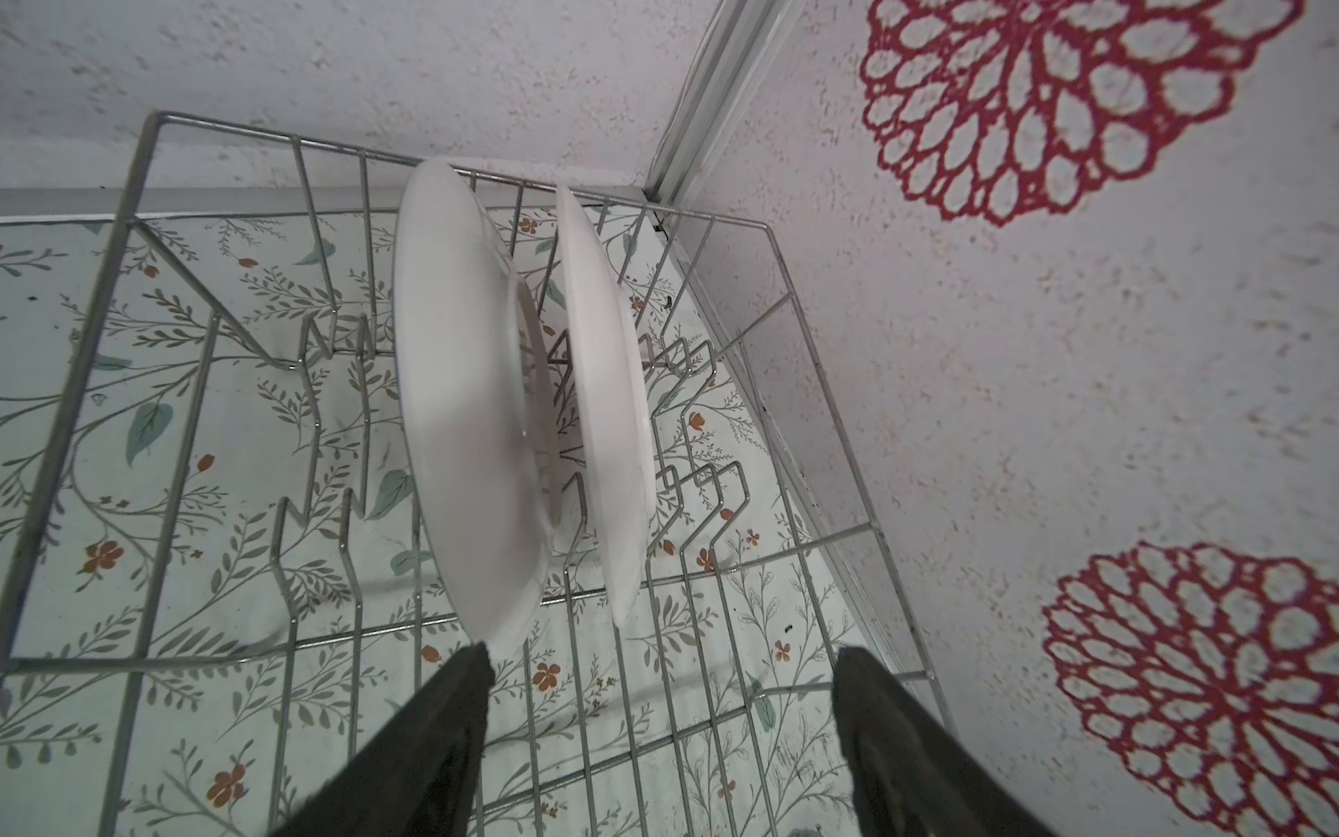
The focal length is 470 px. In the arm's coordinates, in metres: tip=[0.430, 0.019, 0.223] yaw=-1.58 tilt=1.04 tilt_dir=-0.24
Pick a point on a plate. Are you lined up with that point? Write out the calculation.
Plate: pixel (457, 341)
Spot straight below the gripper: (526, 695)
Offset right in the picture: about -0.055 m
Offset up in the picture: about 0.085 m
Picture right, in the arm's axes = (cos(yaw), sin(yaw)) = (cos(-1.58), sin(-1.58)) = (-0.009, -1.000)
Picture up, in the arm's axes = (-sin(yaw), cos(yaw)) = (1.000, -0.009)
Move = offset right * picture right + offset up * picture up = -0.055 * (-0.009, -1.000) + 0.085 * (1.000, -0.009) = (0.085, 0.054) m
Target = tip + move = (0.430, 0.019) + (0.085, 0.054) = (0.515, 0.073) m
Length of the move = sqrt(0.085^2 + 0.054^2) = 0.101 m
Lined up (within 0.02 m)? 0.101 >= 0.02, so no
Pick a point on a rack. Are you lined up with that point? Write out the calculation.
Rack: pixel (681, 361)
Spot straight below the gripper: (526, 695)
Offset right in the picture: about 0.098 m
Offset up in the picture: about 0.233 m
Picture right, in the arm's axes = (cos(yaw), sin(yaw)) = (cos(-1.58), sin(-1.58)) = (-0.009, -1.000)
Picture up, in the arm's axes = (-sin(yaw), cos(yaw)) = (1.000, -0.009)
Move = offset right * picture right + offset up * picture up = 0.098 * (-0.009, -1.000) + 0.233 * (1.000, -0.009) = (0.232, -0.100) m
Target = tip + move = (0.430, 0.019) + (0.232, -0.100) = (0.662, -0.081) m
Length of the move = sqrt(0.232^2 + (-0.100)^2) = 0.253 m
Lined up (within 0.02 m)? 0.253 >= 0.02, so no
